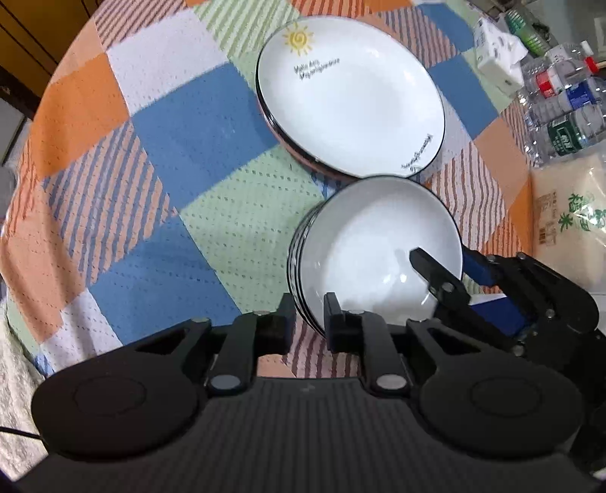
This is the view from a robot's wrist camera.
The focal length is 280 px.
Input: Guess how far pixel (x=377, y=198) is from the lens.
Output: The camera is 17.4 cm from pixel (x=377, y=198).
Input: Guess how far pixel (x=290, y=91) is from the lens.
Output: The camera is 25.5 cm from pixel (x=290, y=91).
Input: Guess how far pixel (x=401, y=210) is from the lens.
Output: The camera is 17.8 cm from pixel (x=401, y=210).
Input: Guess how far pixel (x=107, y=138) is from the lens.
Output: The camera is 22.5 cm from pixel (x=107, y=138).
Input: Guess how far pixel (x=400, y=256) is from the lens.
Output: The camera is 18.5 cm from pixel (x=400, y=256).
Input: Guess how far pixel (x=389, y=188) is from the lens.
Output: The camera is 17.2 cm from pixel (x=389, y=188).
Input: distance camera pixel (x=81, y=123)
Output: Roughly 21.5 cm from the viewpoint.
